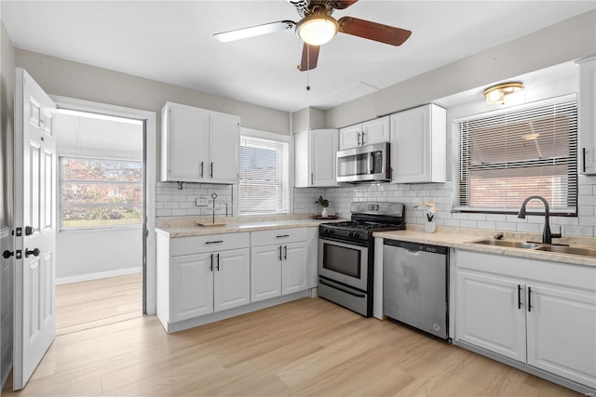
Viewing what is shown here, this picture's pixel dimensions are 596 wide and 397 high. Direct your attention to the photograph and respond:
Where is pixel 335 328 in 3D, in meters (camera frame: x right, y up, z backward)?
(0.36, -1.23, -2.86)

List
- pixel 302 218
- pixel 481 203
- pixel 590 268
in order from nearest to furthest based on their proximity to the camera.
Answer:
pixel 590 268, pixel 481 203, pixel 302 218

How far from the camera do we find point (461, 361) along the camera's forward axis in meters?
2.29

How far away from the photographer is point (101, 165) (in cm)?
476

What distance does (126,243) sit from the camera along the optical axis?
480cm

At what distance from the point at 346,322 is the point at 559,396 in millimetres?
1602

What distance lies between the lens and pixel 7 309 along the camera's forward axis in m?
2.20

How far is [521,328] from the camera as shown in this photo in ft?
6.89

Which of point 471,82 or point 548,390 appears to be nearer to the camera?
point 548,390

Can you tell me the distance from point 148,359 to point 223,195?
195 cm

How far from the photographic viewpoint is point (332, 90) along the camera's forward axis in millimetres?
3621

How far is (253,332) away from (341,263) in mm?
1190

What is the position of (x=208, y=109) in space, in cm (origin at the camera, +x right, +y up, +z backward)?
(-108, 108, -364)

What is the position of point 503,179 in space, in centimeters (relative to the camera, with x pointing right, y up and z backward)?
(195, 18, -288)

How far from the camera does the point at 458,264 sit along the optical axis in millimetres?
2449

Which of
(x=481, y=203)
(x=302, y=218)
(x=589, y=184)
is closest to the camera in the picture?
(x=589, y=184)

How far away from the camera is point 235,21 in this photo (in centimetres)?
220

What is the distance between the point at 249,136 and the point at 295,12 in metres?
2.08

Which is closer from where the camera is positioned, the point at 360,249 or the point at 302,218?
the point at 360,249

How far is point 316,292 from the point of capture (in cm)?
377

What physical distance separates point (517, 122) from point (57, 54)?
4.18 meters

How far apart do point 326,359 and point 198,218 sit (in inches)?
82.9

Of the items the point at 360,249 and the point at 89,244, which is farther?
the point at 89,244
